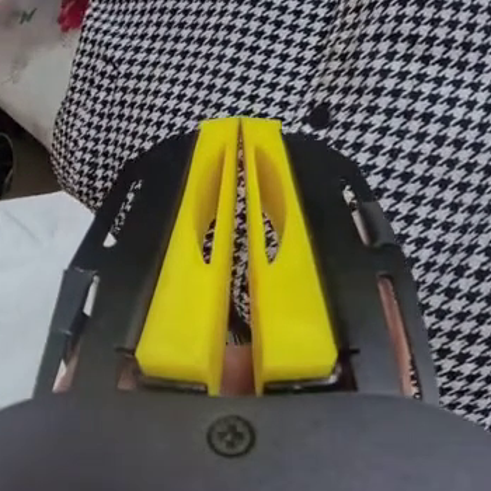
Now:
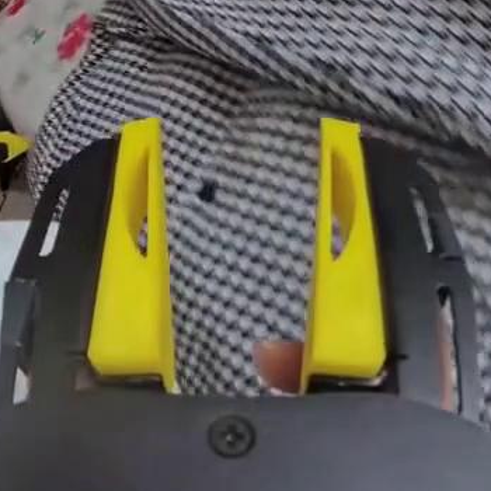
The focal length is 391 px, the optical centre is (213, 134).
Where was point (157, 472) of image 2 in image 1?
on the gripper
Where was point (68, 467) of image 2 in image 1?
on the gripper
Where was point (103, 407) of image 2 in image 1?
on the gripper
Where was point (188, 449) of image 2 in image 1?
on the gripper
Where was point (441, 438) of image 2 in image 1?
on the gripper
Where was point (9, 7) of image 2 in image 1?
out of view
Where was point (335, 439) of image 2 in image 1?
on the gripper
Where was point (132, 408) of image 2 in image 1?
on the gripper
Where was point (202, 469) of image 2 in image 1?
on the gripper
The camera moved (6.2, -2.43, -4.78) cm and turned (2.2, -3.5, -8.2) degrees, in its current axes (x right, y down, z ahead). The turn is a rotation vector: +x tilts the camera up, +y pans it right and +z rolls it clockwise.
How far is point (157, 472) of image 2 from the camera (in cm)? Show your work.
Match in image 1: it moves with the camera, so can't triangulate
Depth by eye ≈ 4.0 cm
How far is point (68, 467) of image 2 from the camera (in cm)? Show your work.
Match in image 1: it moves with the camera, so can't triangulate
Depth by eye ≈ 3.9 cm
